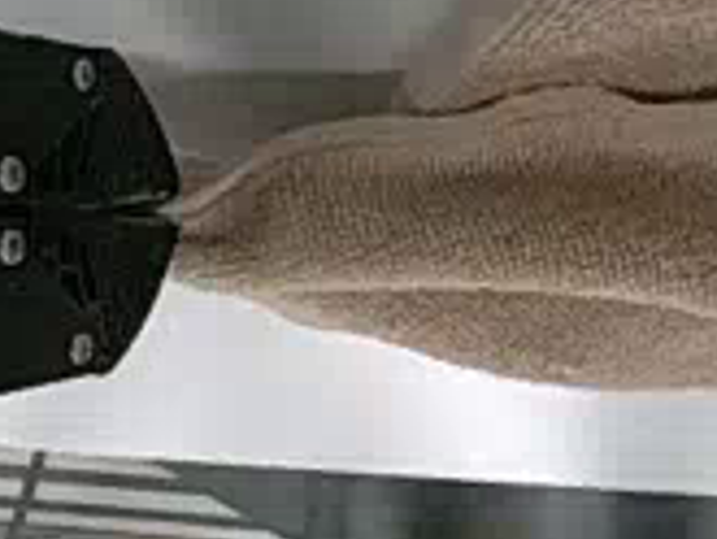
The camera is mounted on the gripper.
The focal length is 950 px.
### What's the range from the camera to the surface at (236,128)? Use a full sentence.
The distance from the camera to the surface at (236,128) is 246 mm.

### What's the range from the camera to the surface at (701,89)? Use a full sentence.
The distance from the camera to the surface at (701,89) is 193 mm.

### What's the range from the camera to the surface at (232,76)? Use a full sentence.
The distance from the camera to the surface at (232,76) is 224 mm.

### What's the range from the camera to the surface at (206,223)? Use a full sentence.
The distance from the camera to the surface at (206,223) is 225 mm.

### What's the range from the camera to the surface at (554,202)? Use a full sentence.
The distance from the camera to the surface at (554,202) is 206 mm.

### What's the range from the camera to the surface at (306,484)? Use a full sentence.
The distance from the camera to the surface at (306,484) is 4638 mm.

